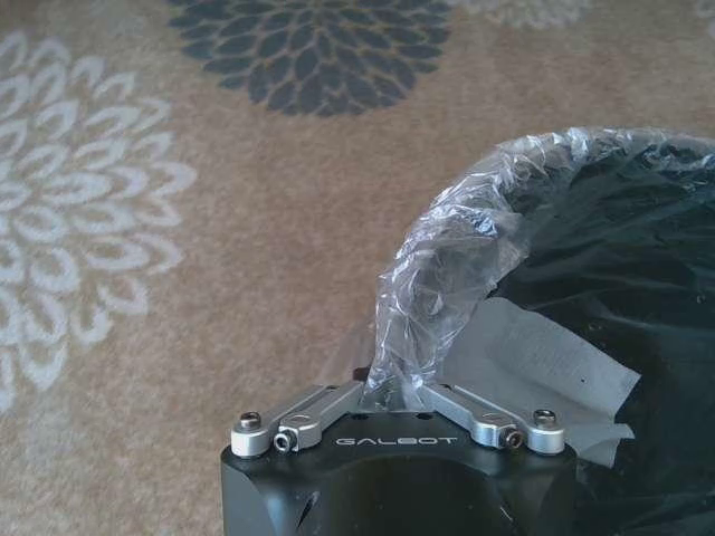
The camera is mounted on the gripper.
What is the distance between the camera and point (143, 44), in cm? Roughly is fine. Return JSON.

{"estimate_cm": 53}

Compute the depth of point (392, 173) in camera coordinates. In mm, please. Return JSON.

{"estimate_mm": 516}

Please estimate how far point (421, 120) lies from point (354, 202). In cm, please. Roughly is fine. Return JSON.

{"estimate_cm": 15}

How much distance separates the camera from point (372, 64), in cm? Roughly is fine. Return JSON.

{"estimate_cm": 57}

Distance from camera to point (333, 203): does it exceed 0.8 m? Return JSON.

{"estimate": false}

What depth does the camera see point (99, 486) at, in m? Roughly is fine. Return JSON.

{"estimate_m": 0.37}

